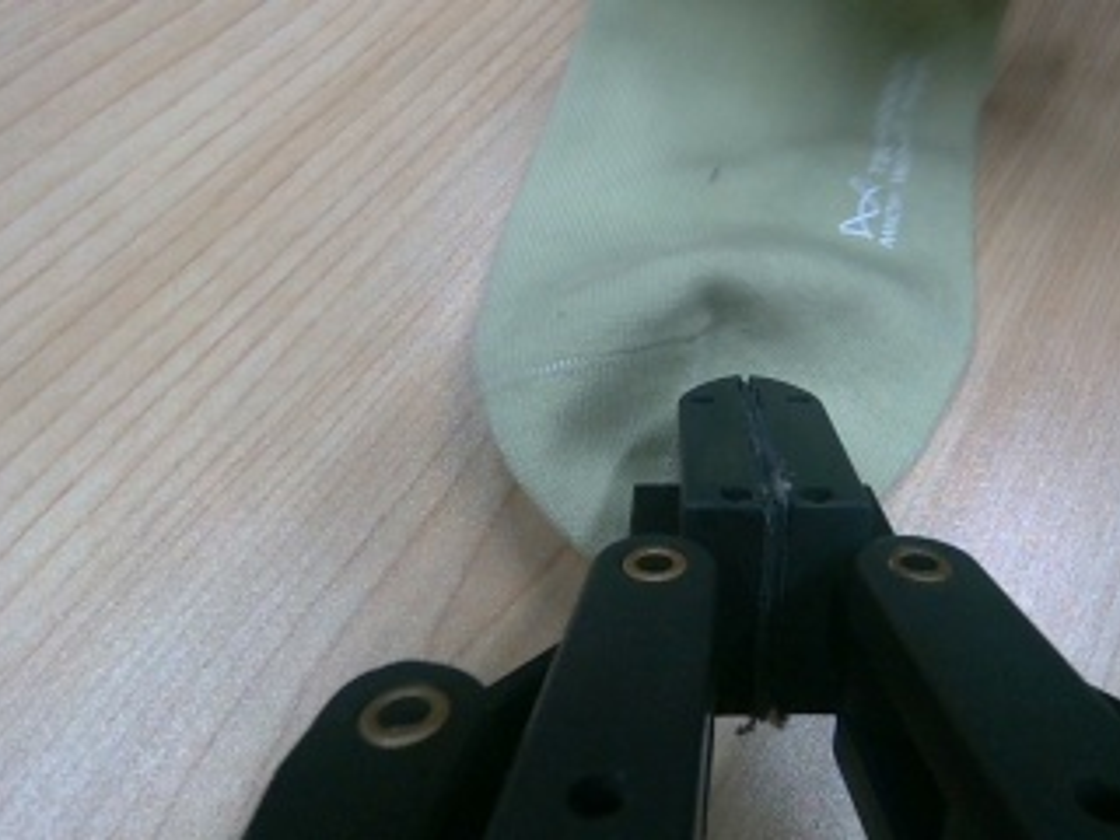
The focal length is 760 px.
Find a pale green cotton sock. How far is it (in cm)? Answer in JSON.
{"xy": [736, 239], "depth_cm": 11.6}
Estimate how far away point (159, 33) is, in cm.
14.5
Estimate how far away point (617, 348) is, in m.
0.10
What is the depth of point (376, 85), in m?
0.14
